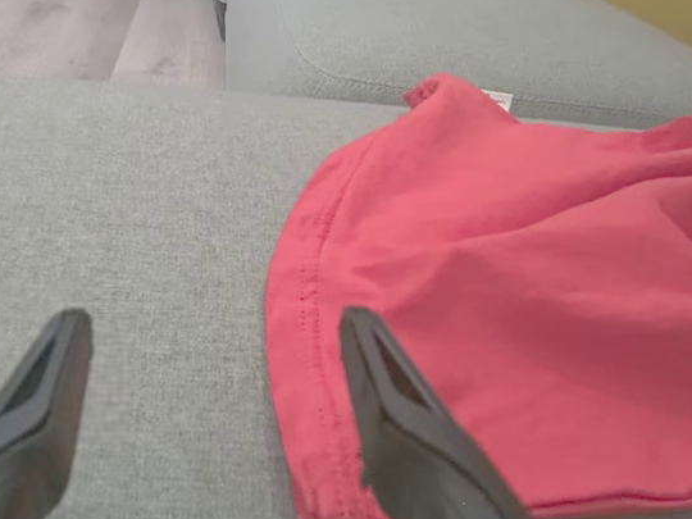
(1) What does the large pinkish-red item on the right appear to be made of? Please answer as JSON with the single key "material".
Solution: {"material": "fabric"}
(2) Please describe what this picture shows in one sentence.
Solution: A pinkish-red piece of cloth with a stitched hem lies on a grey upholstered surface, with two dark grey gripper fingers in the foreground.
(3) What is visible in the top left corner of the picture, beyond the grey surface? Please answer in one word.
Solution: Floor
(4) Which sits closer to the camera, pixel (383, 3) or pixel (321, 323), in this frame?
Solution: pixel (321, 323)
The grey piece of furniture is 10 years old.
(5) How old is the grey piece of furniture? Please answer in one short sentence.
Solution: The grey piece of furniture is 10 years old.
